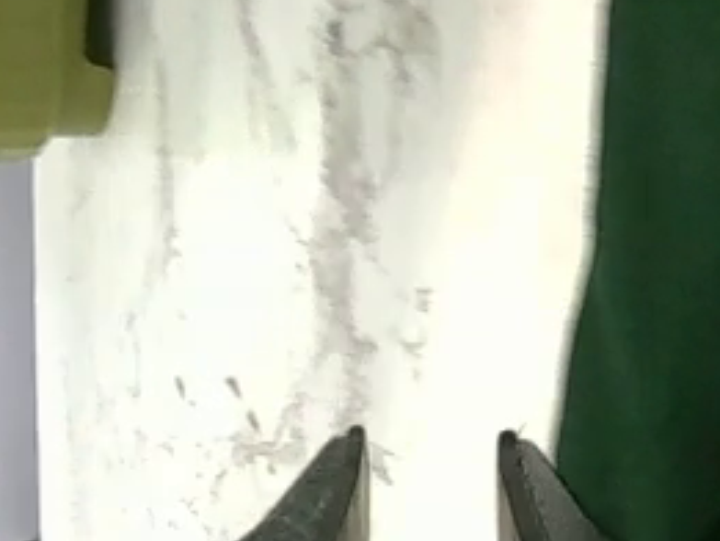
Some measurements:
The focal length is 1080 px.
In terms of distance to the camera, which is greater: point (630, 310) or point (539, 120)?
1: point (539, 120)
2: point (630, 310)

1

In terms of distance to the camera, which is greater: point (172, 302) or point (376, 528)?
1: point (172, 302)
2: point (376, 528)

1

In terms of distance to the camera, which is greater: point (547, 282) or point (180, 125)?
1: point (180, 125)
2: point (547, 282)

1

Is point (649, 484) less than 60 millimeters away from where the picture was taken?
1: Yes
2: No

2

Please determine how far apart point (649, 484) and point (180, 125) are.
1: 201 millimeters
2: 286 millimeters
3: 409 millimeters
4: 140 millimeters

2

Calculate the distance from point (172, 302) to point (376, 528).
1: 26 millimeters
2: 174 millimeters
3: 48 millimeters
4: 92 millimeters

2

